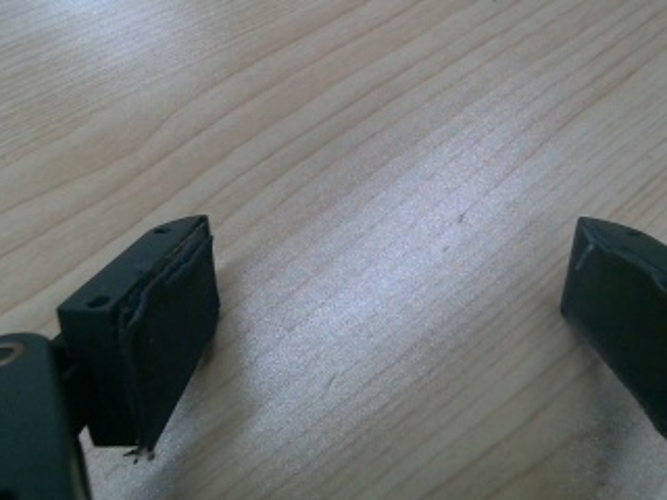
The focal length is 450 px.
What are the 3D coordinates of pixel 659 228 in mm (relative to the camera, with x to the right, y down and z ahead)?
(84, -6, 111)

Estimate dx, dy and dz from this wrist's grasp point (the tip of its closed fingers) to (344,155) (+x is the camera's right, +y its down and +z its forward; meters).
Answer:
(-0.014, -0.028, 0.012)

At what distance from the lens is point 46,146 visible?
0.417 feet

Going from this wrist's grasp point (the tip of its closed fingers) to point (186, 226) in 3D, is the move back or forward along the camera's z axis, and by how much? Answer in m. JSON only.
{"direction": "back", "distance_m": 0.024}

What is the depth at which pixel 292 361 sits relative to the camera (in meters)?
0.101

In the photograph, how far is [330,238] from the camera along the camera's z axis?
0.370ft

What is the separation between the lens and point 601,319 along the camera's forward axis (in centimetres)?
8.1

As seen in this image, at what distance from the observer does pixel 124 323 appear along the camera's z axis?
2.54 inches

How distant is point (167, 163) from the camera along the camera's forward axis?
0.124 m

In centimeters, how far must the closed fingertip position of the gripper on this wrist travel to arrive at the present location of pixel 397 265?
0.3

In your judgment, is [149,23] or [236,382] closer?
[236,382]

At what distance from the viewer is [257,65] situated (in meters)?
0.138

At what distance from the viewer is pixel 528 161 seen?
0.121m

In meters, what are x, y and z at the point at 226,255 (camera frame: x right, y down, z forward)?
(-0.026, 0.001, 0.112)

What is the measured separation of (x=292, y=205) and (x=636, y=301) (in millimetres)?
78

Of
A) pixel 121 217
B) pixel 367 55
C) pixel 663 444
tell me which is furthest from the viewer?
pixel 367 55

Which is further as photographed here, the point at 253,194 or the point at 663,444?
the point at 253,194

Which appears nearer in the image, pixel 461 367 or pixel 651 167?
pixel 461 367

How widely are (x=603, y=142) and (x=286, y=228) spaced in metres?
0.092

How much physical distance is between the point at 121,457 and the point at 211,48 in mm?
114

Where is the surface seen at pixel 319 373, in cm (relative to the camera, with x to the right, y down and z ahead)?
(-0.3, 2.7, 9.9)

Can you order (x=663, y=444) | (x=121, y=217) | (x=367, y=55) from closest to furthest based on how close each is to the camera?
(x=663, y=444) → (x=121, y=217) → (x=367, y=55)

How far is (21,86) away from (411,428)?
143mm

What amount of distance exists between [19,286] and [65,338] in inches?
2.34

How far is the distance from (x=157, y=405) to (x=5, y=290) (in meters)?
0.064

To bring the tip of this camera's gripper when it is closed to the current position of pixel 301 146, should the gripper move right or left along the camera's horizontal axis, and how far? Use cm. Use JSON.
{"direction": "left", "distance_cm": 2.6}

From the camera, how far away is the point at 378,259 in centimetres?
11.0
